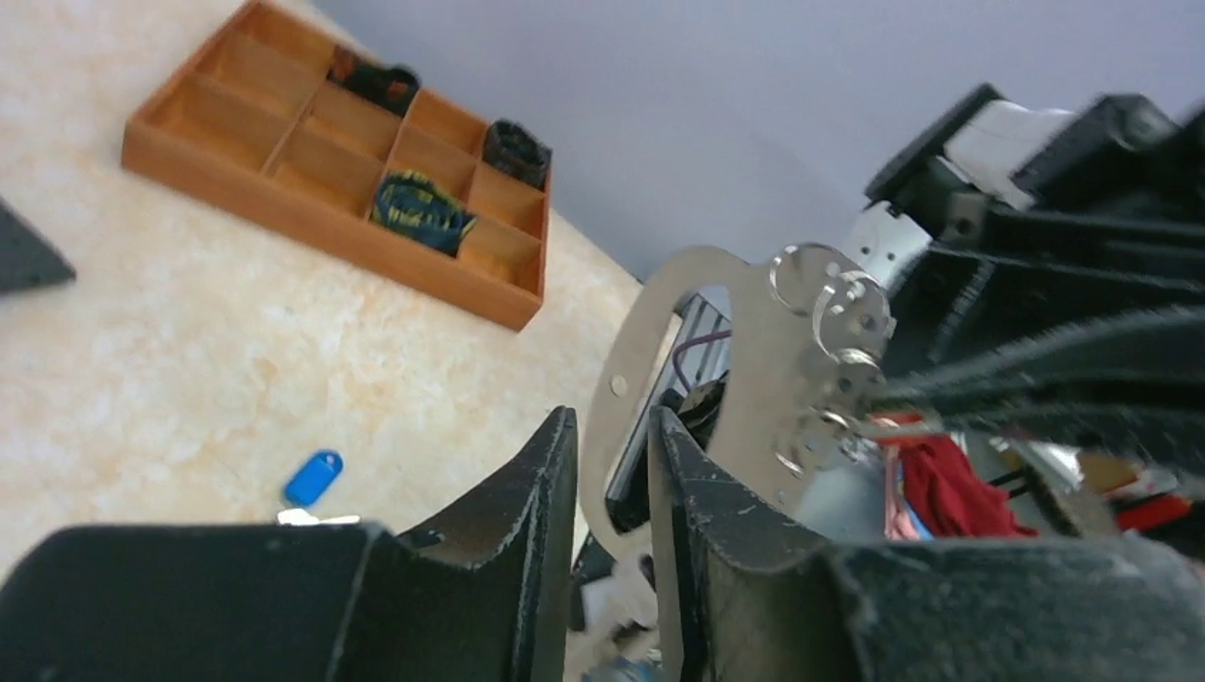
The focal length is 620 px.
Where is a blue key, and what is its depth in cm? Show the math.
Position in the image: (320, 469)
Opposite edges: (291, 504), (336, 453)
Size in pixels = √((336 - 291)² + (504 - 453)²) = 68 px
Actual size ≈ 4.5 cm
Depth = focal length · actual size / size in pixels = 620 · 4.5 / 68 = 41.0 cm
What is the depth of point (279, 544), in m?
0.034
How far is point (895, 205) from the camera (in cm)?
52.1
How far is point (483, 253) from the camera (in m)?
0.641
